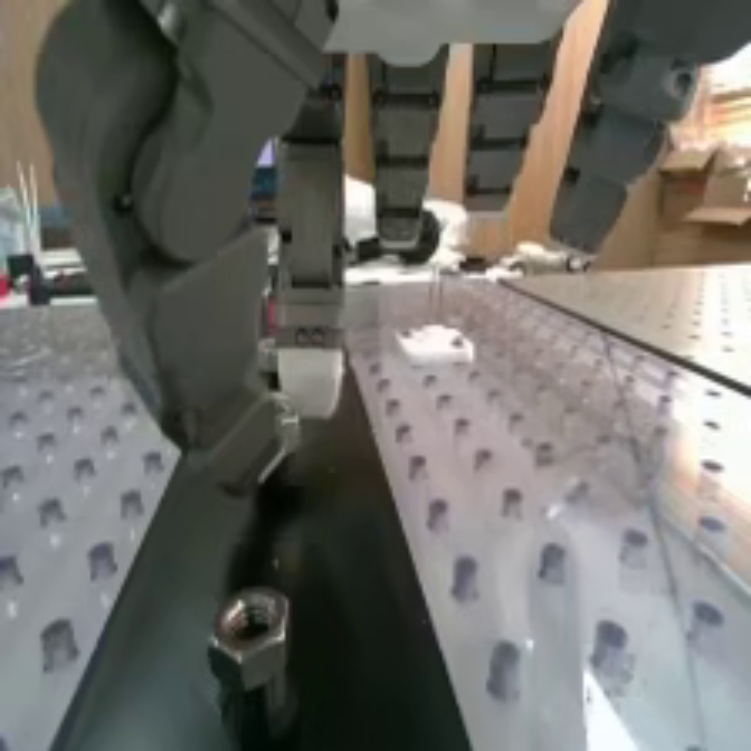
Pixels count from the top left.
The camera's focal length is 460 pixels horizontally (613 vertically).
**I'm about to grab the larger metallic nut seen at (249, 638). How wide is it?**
12 mm.

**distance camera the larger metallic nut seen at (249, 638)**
79 mm.

